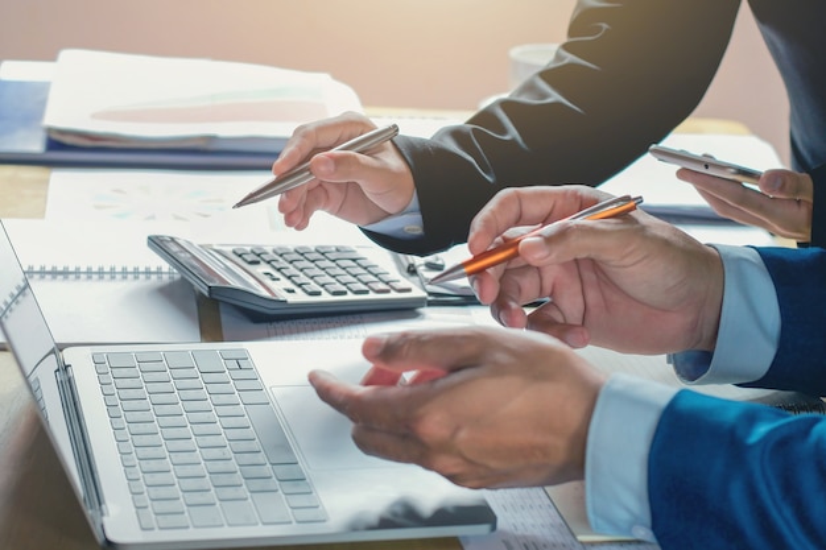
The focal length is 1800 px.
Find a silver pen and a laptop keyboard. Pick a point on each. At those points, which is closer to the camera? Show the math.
Silver pen: pixel (305, 168), depth ≈ 115.6 cm
Laptop keyboard: pixel (202, 442), depth ≈ 93.8 cm
Depths: 93.8 < 115.6
Closer to the camera: laptop keyboard
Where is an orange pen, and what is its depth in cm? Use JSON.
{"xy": [513, 245], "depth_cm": 103.1}
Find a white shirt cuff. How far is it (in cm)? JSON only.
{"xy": [623, 455], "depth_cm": 89.0}
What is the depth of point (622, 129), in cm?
132.7
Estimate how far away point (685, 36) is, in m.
1.347
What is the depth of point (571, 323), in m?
1.103
